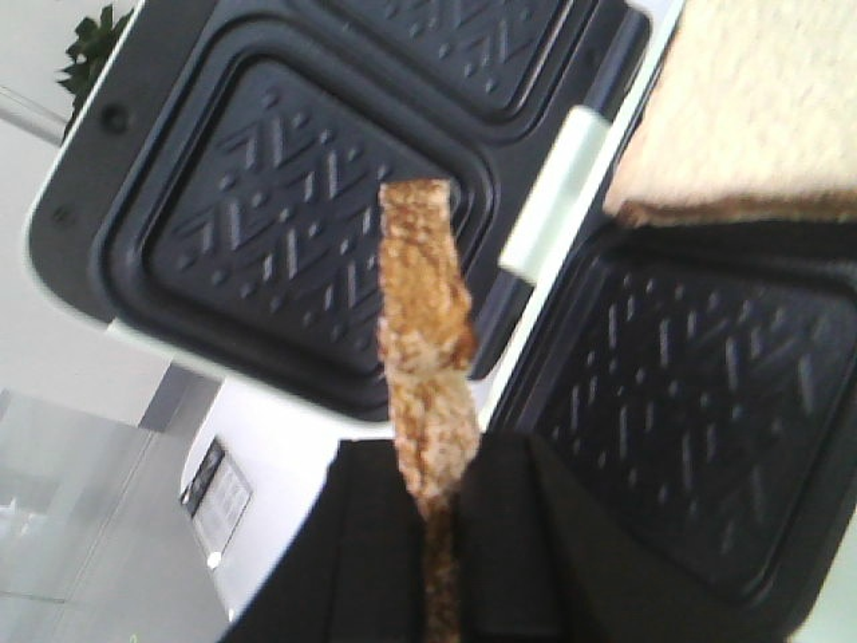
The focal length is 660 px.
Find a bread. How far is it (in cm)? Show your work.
Location: (426, 340)
Edges: (392, 415), (473, 406)
Size in the image = √((473 - 392)² + (415 - 406)²) = 81 px
Physical size ≈ 1.4 cm
Distance from the camera = focal length × physical size / size in the image = 660 × 1.4 / 81 = 11.4 cm
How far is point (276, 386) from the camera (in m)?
0.255
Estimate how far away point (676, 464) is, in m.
0.215
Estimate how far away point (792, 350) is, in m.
0.201
